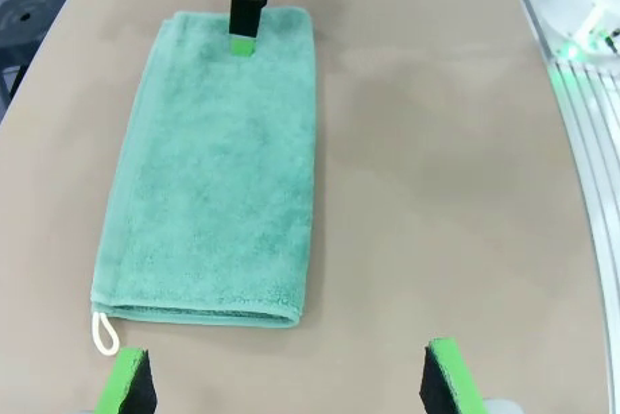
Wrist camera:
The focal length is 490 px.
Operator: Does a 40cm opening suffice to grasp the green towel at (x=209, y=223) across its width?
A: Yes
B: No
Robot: A
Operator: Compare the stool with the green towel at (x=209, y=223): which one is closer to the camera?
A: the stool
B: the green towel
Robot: B
